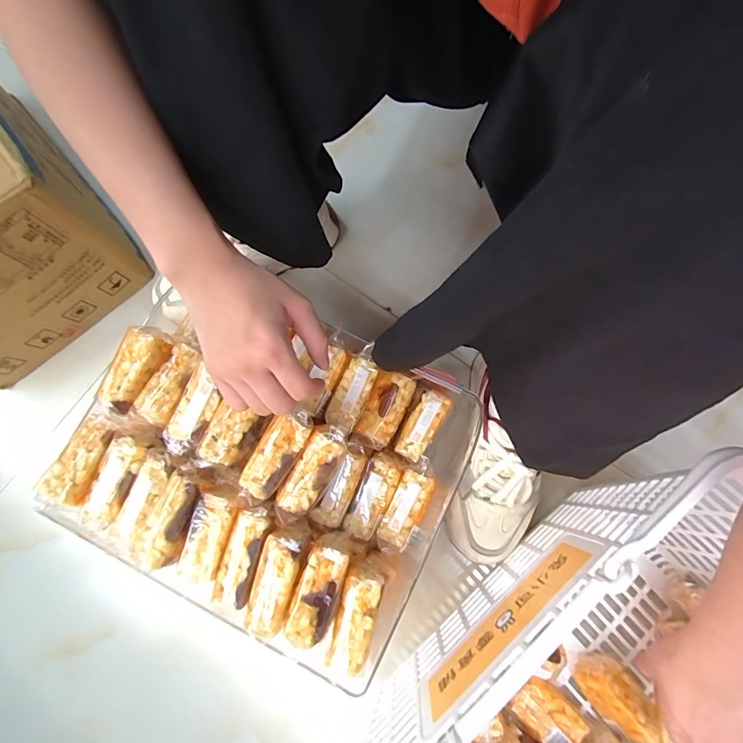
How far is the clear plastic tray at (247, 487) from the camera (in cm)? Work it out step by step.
Edges: (104, 373), (425, 563)
Real span ≈ 35.4 cm
Span in the image = √((425 - 104)² + (563 - 373)²) = 373 px
Focal length ≈ 400 px
Distance from the camera = focal length × real span / span in the image = 400 × 35.4 / 373 = 38.0 cm
